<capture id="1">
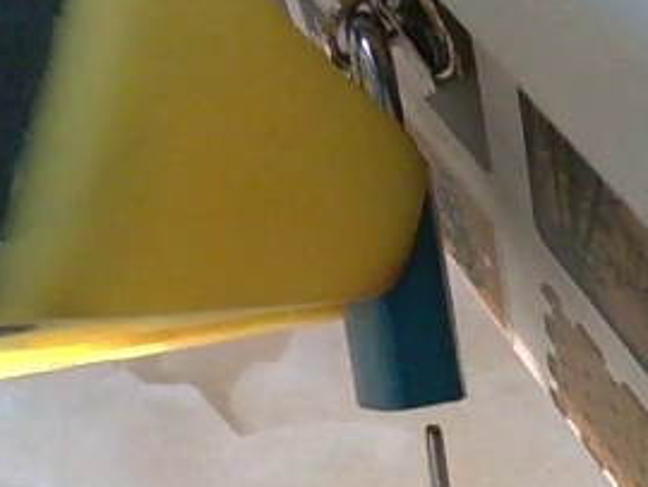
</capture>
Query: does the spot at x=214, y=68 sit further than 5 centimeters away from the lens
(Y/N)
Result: Y
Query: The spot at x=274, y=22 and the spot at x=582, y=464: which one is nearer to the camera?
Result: the spot at x=274, y=22
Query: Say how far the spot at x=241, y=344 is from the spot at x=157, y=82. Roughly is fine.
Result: 12 centimeters
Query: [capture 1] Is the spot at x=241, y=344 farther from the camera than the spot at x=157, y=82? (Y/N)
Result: Y
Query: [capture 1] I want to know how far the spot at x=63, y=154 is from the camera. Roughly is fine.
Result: 7 centimeters
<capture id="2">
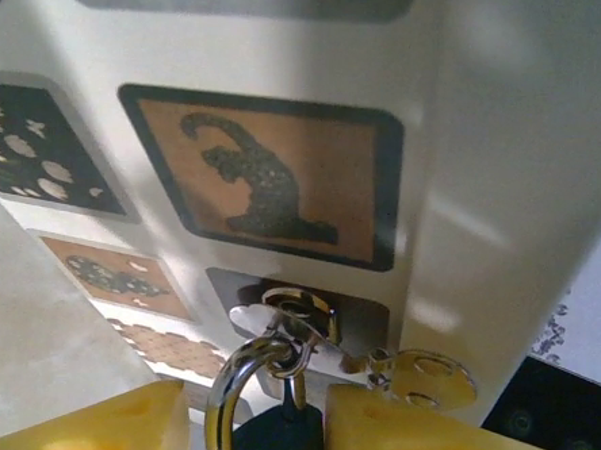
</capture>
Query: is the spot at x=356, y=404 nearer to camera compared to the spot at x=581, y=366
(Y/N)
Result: Y
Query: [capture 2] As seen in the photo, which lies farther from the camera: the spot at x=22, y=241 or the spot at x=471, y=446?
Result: the spot at x=22, y=241
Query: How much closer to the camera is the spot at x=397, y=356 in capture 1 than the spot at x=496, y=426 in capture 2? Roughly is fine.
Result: 8 centimeters
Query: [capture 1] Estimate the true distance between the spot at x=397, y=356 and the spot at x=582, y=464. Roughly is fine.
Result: 7 centimeters
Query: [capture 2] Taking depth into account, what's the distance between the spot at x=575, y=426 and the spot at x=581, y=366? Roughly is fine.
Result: 54 centimeters
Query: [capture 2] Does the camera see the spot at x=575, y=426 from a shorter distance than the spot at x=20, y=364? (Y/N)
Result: N
